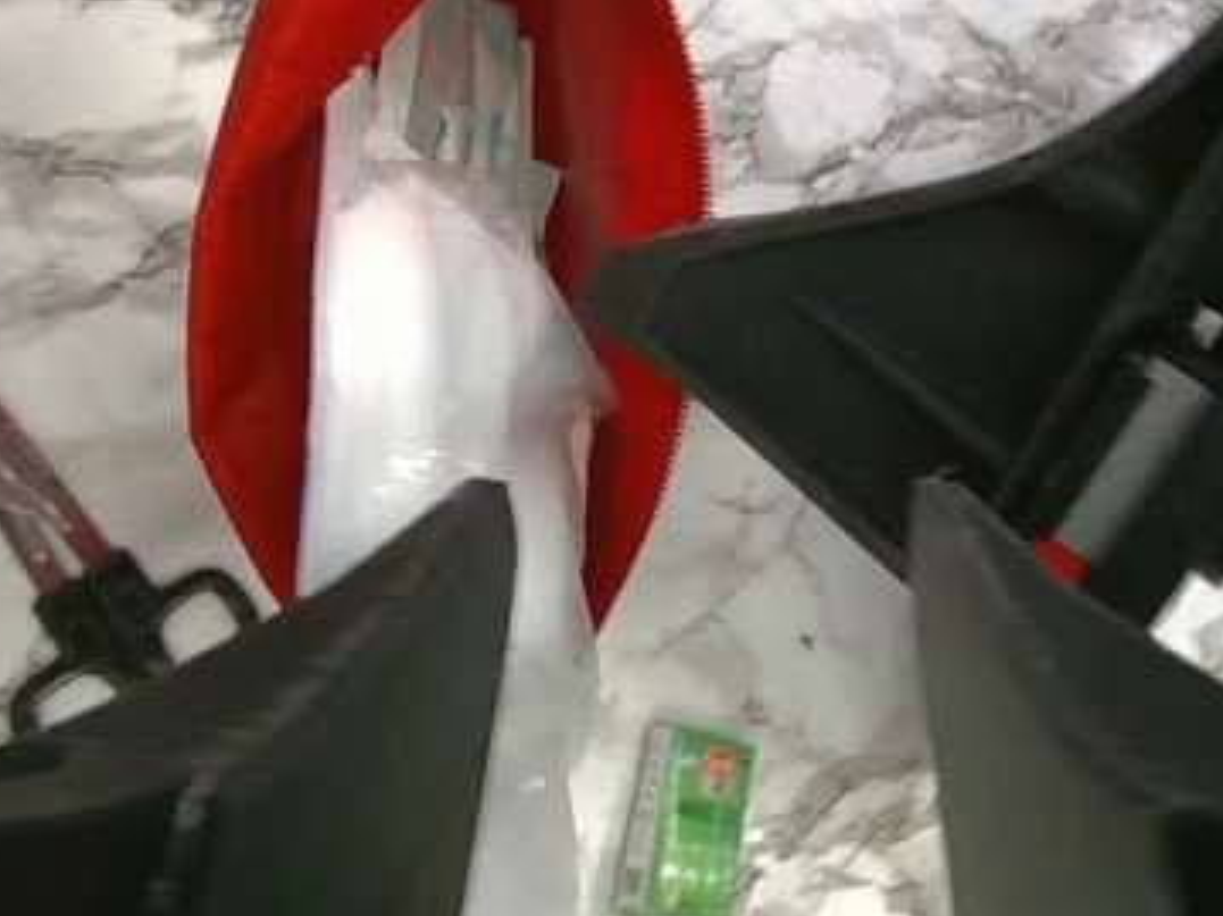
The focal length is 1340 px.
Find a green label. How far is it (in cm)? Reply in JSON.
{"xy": [683, 859], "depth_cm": 41.0}
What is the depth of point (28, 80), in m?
0.340
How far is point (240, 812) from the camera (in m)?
0.070
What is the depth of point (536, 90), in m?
0.232
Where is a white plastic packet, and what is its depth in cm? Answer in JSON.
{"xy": [458, 372], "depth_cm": 20.5}
